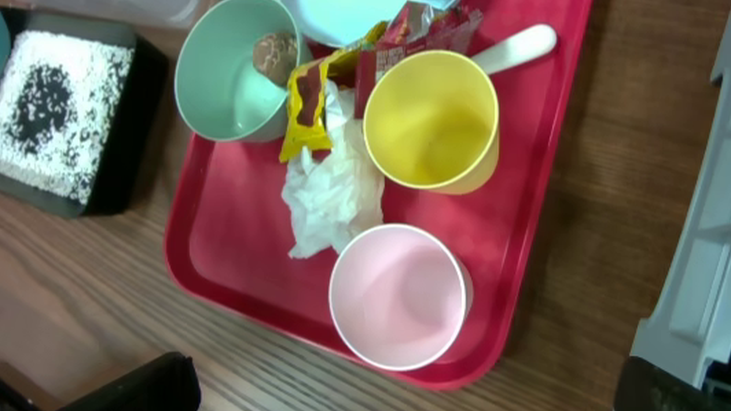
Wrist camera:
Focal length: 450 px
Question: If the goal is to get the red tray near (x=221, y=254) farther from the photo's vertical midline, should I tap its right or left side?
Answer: right

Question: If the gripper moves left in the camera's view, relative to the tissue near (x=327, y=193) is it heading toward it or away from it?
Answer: toward it

